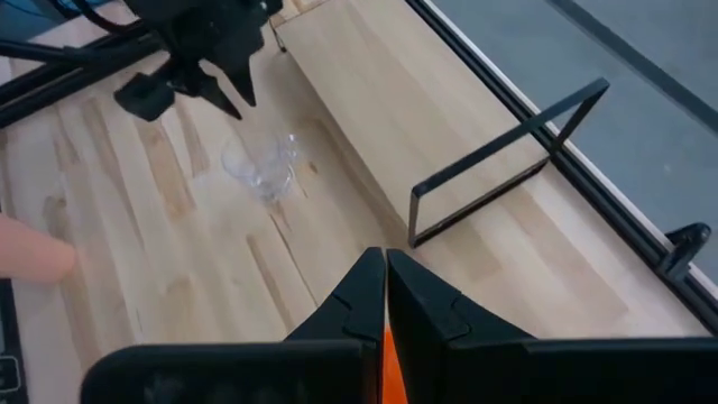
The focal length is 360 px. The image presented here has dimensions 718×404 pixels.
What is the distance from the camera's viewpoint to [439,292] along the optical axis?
77 millimetres

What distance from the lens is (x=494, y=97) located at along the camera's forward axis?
0.480 metres

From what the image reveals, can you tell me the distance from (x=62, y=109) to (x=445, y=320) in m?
0.786

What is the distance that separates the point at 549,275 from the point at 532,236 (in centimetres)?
5.0

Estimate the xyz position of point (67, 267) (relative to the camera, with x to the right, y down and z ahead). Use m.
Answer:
(-0.401, 0.094, 0.501)

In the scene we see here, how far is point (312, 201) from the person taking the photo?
0.503m

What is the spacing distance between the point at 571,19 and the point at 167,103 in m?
1.876

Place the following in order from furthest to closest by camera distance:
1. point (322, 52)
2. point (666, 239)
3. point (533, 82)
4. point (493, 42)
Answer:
point (493, 42) > point (533, 82) > point (322, 52) > point (666, 239)

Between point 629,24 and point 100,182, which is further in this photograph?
point 629,24

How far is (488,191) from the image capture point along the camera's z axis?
1.418 ft

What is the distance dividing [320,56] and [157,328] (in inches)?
16.98

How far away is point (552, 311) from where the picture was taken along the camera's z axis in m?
0.415

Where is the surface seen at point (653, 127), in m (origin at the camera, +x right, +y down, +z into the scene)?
(1.130, -0.277, 1.381)

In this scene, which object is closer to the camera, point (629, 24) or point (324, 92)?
point (324, 92)

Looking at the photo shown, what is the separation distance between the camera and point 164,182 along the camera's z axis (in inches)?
21.35

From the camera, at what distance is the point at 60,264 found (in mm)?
490

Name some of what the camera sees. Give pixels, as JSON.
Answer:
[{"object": "black wire shelf", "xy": [506, 157]}]

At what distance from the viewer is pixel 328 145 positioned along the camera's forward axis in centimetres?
53.4
